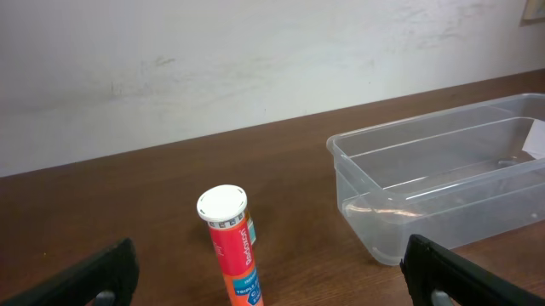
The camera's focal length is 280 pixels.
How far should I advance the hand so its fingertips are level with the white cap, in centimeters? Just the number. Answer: 8.0
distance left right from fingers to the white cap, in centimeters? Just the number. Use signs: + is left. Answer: +3.3
